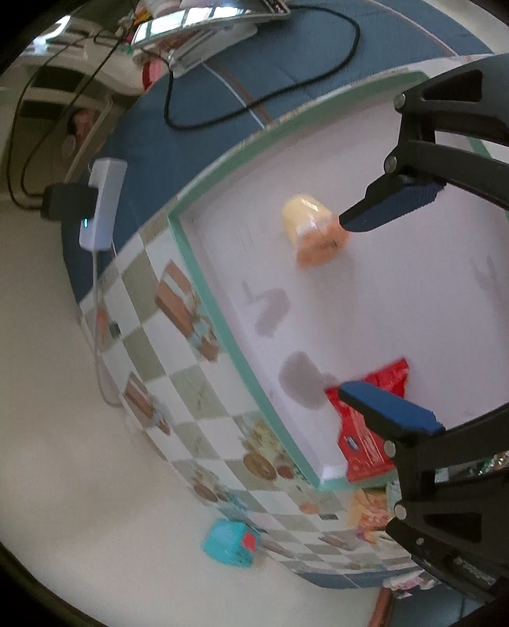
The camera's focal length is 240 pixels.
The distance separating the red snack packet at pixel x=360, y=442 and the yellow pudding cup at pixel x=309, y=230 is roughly 5.6 inches.
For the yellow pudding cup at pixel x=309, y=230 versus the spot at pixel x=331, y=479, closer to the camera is the yellow pudding cup at pixel x=309, y=230.
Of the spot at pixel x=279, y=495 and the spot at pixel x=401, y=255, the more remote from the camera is the spot at pixel x=279, y=495.
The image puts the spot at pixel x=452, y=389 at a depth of 6.0 inches.
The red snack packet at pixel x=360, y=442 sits 5.6 inches from the camera.
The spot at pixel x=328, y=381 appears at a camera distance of 7.4 inches.
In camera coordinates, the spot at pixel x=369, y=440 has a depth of 5.5 inches.
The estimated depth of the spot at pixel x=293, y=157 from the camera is 6.1 inches.
